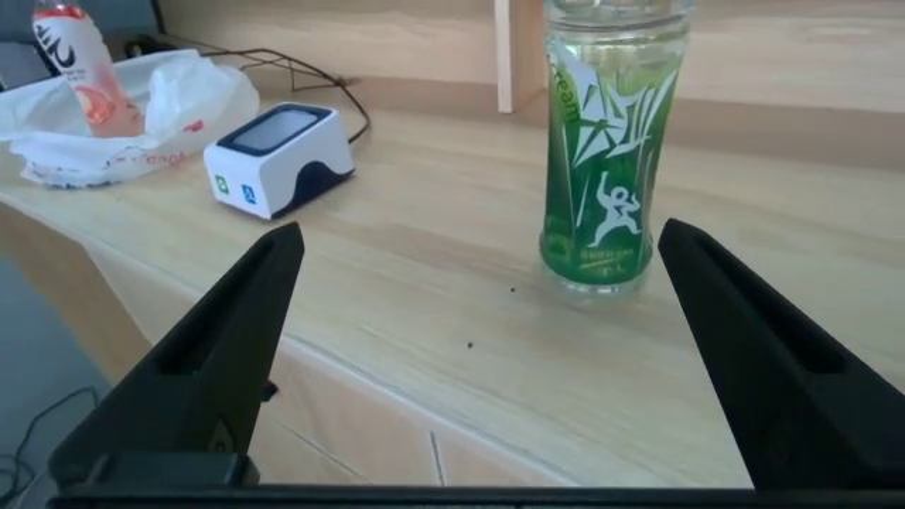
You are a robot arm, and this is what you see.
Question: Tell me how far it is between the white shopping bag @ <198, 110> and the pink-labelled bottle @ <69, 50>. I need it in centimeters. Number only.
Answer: 18.9

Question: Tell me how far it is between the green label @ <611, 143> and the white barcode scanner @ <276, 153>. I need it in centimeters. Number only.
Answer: 28.4

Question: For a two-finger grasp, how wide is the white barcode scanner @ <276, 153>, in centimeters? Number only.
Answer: 13.9

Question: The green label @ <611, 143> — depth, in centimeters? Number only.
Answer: 22.3

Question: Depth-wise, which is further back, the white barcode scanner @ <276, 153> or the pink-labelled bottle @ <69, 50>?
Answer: pink-labelled bottle

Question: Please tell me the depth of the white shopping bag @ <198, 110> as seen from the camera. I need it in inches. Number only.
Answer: 21.4

